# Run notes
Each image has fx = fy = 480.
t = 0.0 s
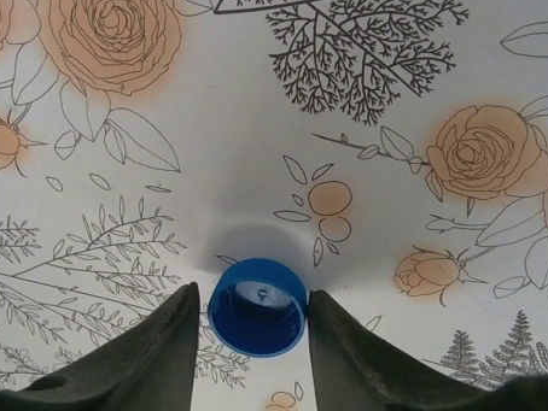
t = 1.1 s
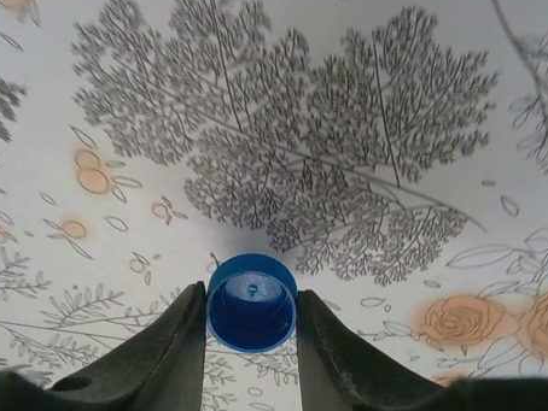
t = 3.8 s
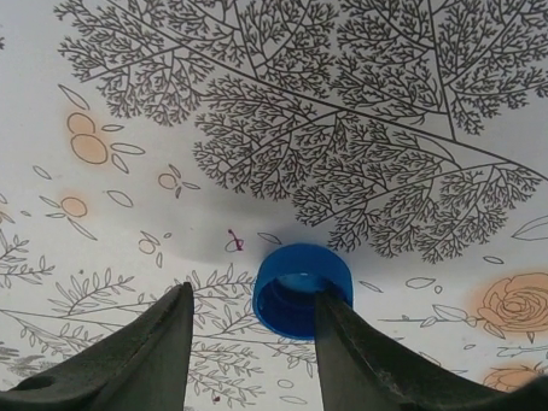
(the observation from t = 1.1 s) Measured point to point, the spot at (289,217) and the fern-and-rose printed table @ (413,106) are 2.1 inches apart.
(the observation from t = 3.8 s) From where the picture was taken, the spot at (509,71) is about 4.4 inches away.
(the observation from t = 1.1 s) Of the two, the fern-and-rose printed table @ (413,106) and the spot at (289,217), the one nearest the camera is the fern-and-rose printed table @ (413,106).
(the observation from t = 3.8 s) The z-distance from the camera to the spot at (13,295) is 7.2 inches.
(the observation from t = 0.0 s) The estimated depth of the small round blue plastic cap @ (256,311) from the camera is 6.3 inches.
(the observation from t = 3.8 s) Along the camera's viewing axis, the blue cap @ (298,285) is 6.1 inches out.
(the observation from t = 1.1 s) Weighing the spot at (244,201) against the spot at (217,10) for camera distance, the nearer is the spot at (217,10).
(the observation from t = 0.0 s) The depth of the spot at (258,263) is 5.9 inches.
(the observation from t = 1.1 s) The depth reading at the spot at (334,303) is 7.0 inches.
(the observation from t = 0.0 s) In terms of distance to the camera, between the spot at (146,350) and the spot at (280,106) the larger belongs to the spot at (280,106).
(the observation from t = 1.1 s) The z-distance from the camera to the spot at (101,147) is 6.0 inches.
